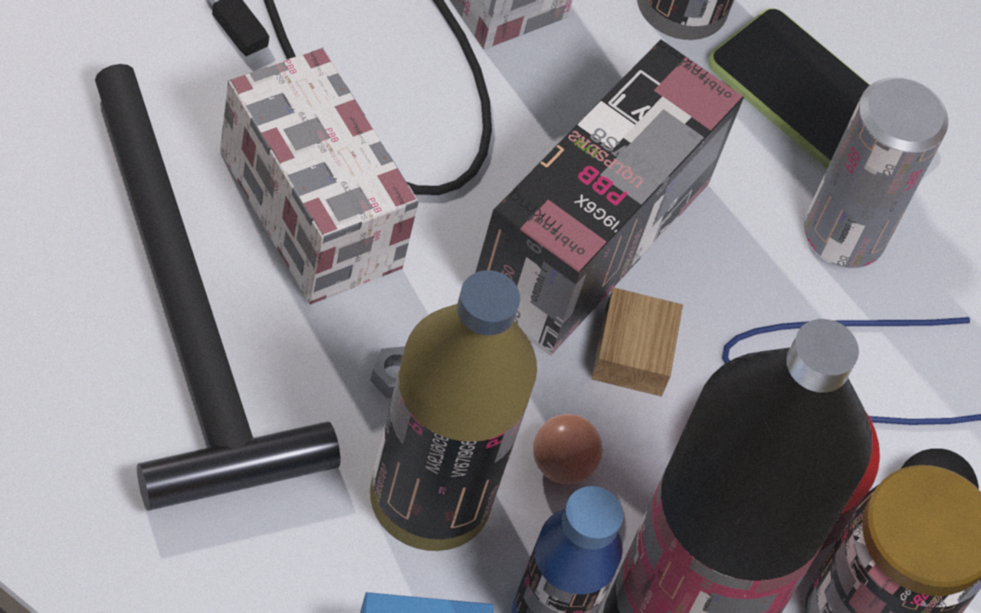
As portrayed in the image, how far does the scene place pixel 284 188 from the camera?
147.6 centimetres

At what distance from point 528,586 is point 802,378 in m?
0.265

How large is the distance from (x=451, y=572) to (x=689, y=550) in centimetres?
19.4

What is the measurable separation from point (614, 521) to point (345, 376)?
23.3 cm

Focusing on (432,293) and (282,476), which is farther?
(432,293)

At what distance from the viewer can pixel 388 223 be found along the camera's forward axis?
1477 mm

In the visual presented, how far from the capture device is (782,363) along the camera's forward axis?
119.5 cm

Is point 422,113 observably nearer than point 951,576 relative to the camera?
No

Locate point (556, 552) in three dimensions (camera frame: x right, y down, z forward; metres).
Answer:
(0.034, 0.128, 1.341)

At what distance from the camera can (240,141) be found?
151.7cm

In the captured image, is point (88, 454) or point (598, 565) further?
point (88, 454)

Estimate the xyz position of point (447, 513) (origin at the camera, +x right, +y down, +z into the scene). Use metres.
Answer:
(-0.024, 0.112, 1.401)

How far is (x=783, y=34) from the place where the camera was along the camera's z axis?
1665 mm

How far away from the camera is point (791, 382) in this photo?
46.76 inches

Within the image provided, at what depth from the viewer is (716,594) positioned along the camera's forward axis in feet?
4.274

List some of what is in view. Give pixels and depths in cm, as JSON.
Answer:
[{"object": "bottle", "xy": [574, 556], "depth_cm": 133.5}, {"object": "box", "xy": [317, 175], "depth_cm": 147.1}]

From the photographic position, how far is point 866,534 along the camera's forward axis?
1355 millimetres

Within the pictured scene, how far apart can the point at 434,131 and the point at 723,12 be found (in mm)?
208
